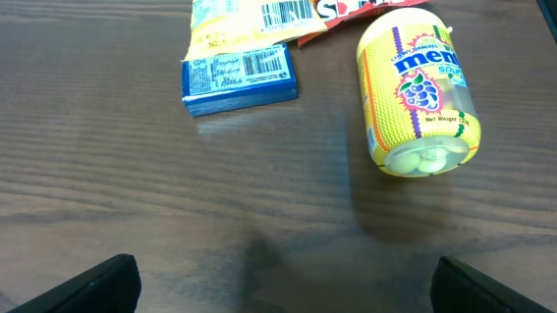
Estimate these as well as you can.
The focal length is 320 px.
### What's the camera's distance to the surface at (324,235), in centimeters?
The depth is 18.1 centimeters.

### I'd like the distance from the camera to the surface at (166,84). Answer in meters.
The surface at (166,84) sits about 0.249 meters away.

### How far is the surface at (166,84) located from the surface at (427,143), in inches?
About 7.6 inches, straight-line.

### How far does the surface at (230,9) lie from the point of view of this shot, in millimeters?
Depth: 240 millimeters.

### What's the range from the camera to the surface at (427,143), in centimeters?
Maybe 15.2 centimeters.

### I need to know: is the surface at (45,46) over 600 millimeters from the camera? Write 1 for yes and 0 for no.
0

